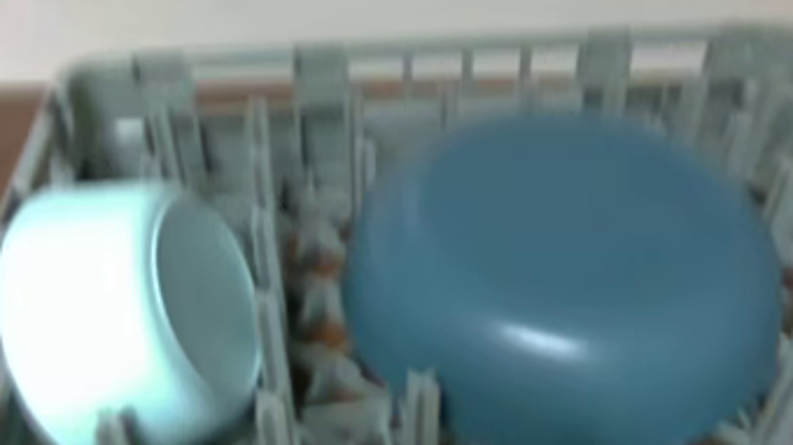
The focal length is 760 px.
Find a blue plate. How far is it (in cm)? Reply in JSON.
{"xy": [565, 271], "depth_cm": 28.8}
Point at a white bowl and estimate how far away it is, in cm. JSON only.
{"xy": [124, 294], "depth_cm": 25.3}
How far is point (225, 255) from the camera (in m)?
0.32
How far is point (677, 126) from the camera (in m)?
0.52
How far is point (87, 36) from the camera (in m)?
0.60
